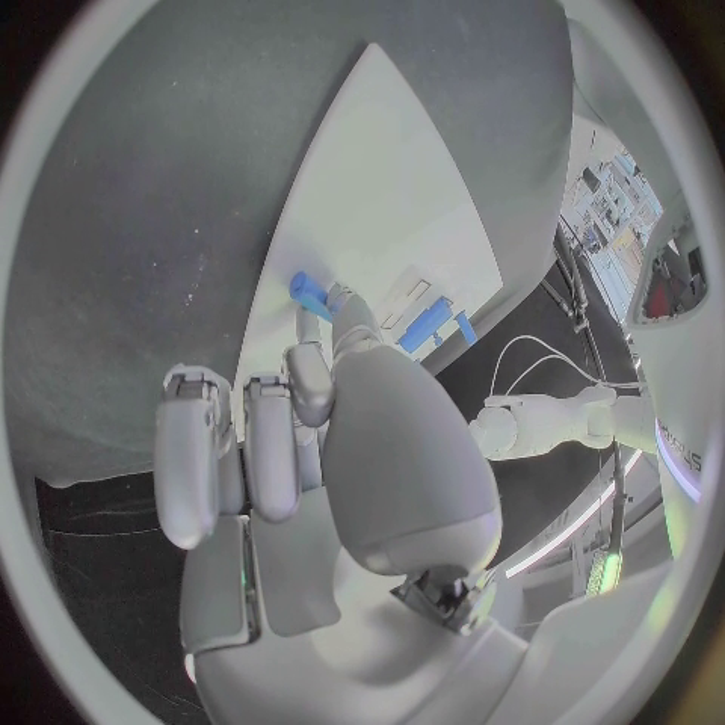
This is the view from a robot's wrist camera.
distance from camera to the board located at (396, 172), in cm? The board located at (396, 172) sits about 9.0 centimeters away.
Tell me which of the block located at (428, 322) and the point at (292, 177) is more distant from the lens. The block located at (428, 322) is the farther one.
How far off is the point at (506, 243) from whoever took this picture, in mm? That's 205 millimeters.
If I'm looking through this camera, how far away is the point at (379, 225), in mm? It's about 114 millimeters away.
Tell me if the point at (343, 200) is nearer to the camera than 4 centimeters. no
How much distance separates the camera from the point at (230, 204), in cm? Around 6.8 centimeters.
